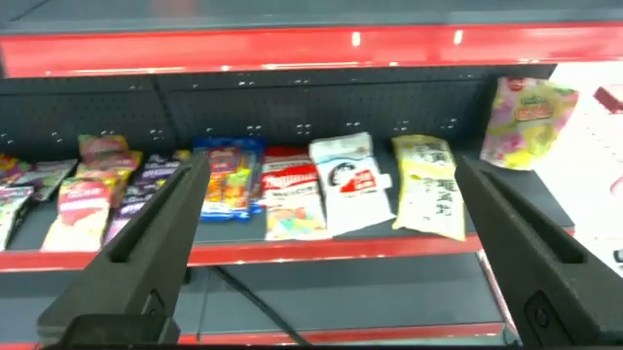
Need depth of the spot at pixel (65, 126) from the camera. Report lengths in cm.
74 centimeters
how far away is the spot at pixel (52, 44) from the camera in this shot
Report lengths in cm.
32 centimeters
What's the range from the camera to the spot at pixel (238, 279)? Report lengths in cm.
97 centimeters
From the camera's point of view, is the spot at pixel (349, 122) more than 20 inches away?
yes
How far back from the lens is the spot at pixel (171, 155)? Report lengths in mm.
766 millimeters
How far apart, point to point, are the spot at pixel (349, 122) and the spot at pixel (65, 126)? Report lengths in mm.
667 millimeters
